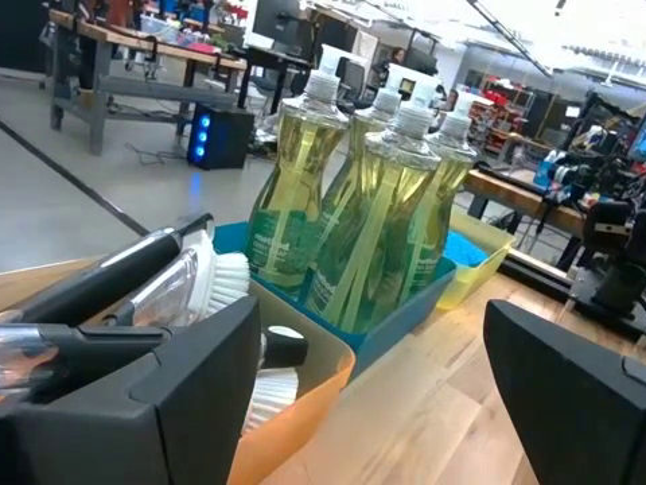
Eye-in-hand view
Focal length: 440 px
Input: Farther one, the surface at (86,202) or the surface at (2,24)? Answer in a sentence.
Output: The surface at (2,24) is farther.
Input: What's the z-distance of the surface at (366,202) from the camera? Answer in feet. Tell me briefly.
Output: About 1.1 ft from the camera.
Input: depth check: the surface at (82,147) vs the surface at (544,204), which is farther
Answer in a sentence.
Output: That's the surface at (82,147).
